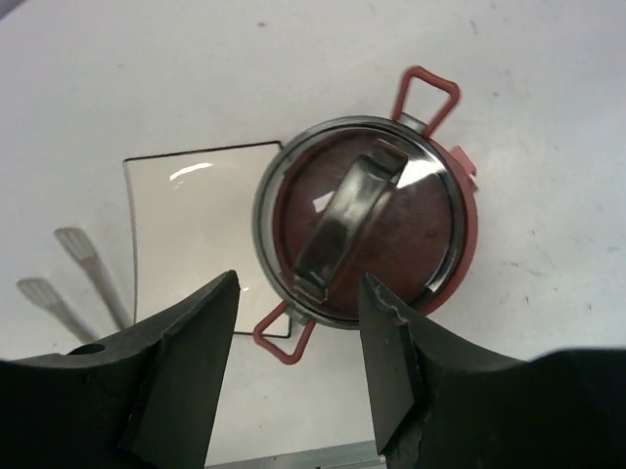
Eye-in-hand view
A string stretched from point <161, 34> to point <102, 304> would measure 36.8 cm.
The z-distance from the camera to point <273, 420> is 45.1 cm.
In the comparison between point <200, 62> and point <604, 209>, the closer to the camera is point <604, 209>.
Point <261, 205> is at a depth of 27.7 cm.
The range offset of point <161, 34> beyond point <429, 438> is 41.6 cm.
